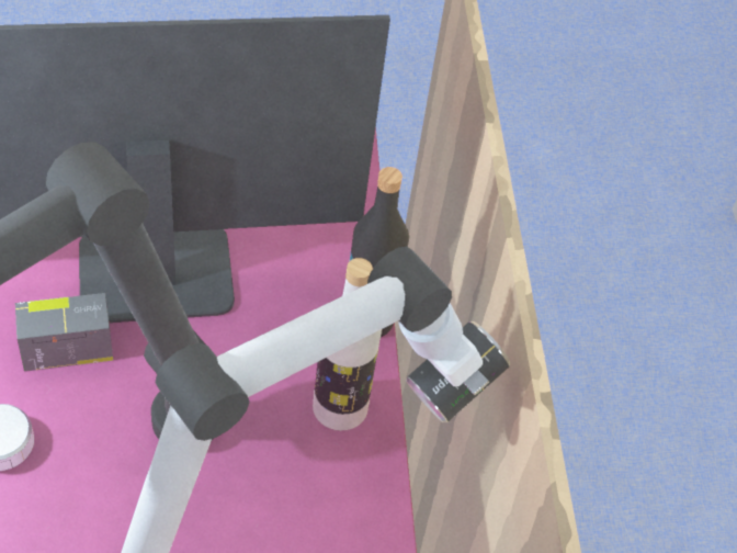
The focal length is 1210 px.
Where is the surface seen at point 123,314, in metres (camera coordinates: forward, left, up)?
(1.720, 0.348, -0.054)

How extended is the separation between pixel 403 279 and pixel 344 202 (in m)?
0.502

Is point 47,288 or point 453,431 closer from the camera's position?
point 47,288

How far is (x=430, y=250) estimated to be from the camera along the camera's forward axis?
7.020 feet

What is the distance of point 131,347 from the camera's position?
66.84 inches

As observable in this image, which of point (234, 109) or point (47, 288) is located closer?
point (234, 109)

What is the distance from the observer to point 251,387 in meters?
1.128

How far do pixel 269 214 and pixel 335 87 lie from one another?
0.248 m

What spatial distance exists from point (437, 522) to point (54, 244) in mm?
1072

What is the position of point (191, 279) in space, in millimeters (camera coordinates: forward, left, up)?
(1771, 259, -4)

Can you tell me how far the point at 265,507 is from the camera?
1.560 m

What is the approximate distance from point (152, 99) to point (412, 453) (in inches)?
41.14

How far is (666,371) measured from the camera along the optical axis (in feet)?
9.506

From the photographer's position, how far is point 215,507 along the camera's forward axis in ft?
5.097

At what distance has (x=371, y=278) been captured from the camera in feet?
4.120

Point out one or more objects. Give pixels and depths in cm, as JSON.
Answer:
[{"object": "bottle", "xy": [347, 369], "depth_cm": 153.2}, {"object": "box", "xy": [64, 331], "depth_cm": 161.0}, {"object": "monitor", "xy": [161, 116], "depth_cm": 153.7}]

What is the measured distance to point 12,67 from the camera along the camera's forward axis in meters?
1.439
